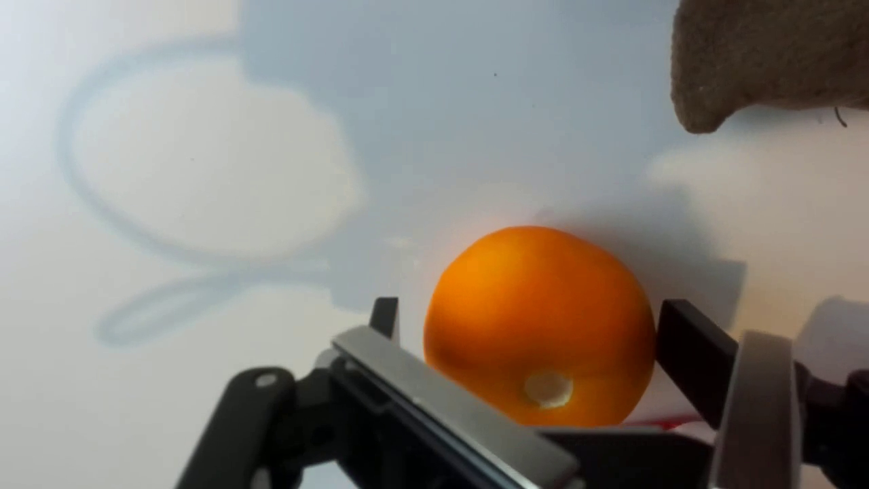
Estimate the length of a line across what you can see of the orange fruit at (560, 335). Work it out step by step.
Actual size ≈ 7.4 cm
Opposite edges: (447, 267), (646, 387)
Size in pixels = √((646 − 447)² + (387 − 267)²) = 232 px
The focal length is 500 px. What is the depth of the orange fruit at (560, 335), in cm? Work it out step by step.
Distance = focal length × actual size / size in pixels = 500 × 7.4 / 232 = 15.9 cm
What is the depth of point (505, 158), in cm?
17.4
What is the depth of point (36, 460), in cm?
26.2
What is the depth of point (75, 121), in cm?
18.7
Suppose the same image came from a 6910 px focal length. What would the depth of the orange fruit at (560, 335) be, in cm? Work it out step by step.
Distance = focal length × actual size / size in pixels = 6910 × 7.4 / 232 = 220.4 cm
